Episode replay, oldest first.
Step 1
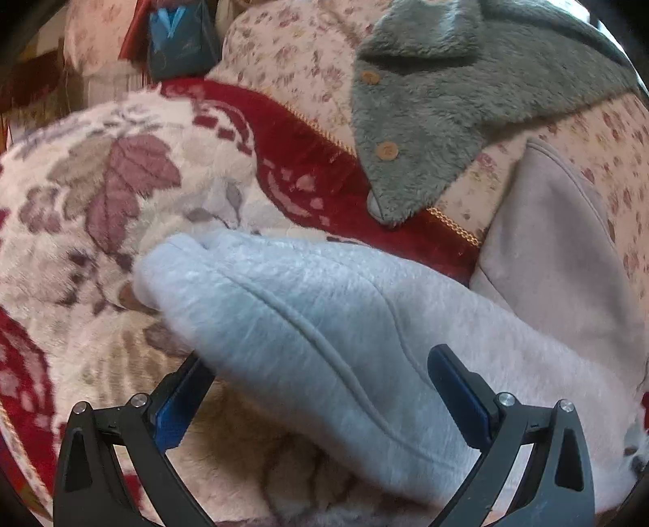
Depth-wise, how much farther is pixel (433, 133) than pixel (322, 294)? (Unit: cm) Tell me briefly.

14.8 cm.

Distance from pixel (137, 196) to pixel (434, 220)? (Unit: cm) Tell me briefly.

About 32.0 cm.

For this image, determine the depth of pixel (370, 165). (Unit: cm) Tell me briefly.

It's 28.0 cm away.

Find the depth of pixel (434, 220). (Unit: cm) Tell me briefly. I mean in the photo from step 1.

Looks like 27.7 cm.

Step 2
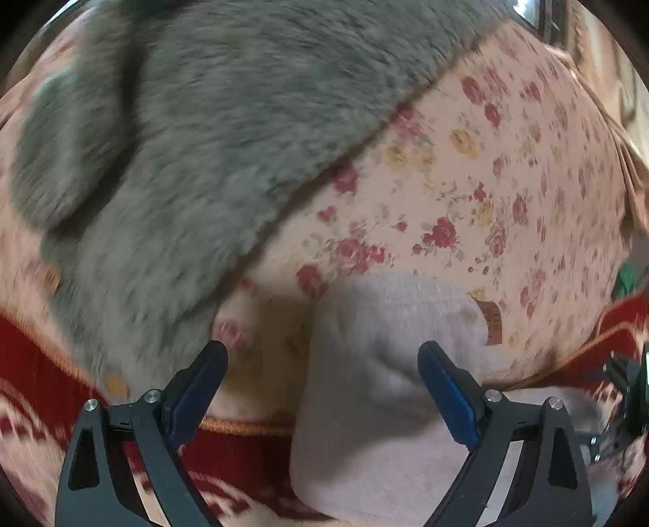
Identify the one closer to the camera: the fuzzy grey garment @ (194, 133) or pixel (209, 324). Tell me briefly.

That's the fuzzy grey garment @ (194, 133).

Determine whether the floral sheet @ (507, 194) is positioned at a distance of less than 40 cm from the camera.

yes

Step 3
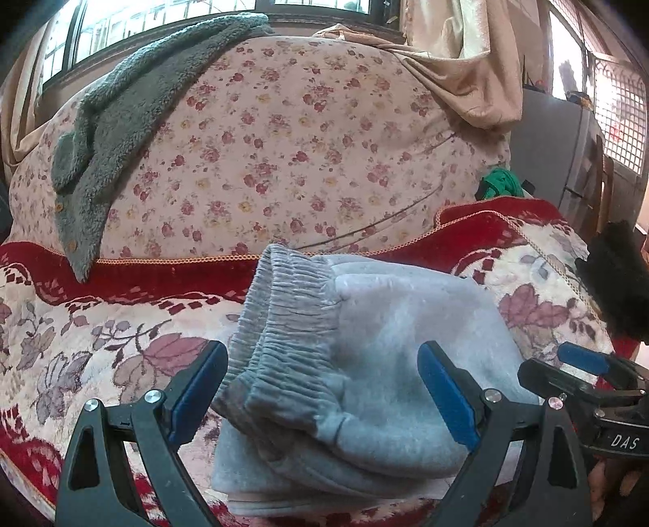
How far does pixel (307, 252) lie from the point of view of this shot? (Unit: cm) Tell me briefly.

Around 48.6 cm.

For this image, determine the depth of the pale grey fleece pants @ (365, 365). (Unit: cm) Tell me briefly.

Depth: 15.2 cm.

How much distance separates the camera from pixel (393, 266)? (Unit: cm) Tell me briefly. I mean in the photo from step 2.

Depth: 19.3 cm.

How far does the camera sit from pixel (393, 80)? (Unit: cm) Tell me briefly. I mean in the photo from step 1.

About 25.7 cm.

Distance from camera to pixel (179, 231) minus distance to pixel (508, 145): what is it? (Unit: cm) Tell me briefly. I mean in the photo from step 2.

Just about -4.7 cm.

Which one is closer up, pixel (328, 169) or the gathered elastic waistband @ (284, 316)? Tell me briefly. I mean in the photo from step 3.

The nearer one is the gathered elastic waistband @ (284, 316).

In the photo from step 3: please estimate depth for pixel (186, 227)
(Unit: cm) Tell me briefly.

Looks like 42.6 cm.

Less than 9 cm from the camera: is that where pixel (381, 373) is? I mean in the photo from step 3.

no

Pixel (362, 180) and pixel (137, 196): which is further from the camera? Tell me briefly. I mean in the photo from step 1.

Farther: pixel (362, 180)

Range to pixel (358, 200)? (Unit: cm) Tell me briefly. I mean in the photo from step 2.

Pixel (358, 200) sits about 17.5 cm away.

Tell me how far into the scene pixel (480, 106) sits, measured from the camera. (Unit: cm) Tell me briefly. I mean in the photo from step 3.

It's roughly 43.5 cm from the lens.

